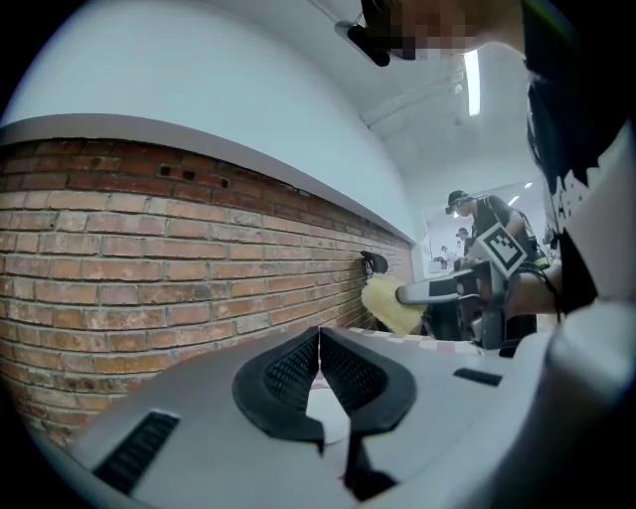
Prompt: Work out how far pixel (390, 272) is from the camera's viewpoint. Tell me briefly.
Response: I'd estimate 146.9 centimetres.

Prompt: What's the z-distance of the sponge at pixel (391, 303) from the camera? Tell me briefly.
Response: Maybe 19.2 centimetres.

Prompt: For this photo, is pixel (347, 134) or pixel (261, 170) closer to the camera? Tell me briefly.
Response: Pixel (261, 170) is in front.

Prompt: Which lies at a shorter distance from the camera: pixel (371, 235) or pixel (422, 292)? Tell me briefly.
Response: Pixel (422, 292) is closest.

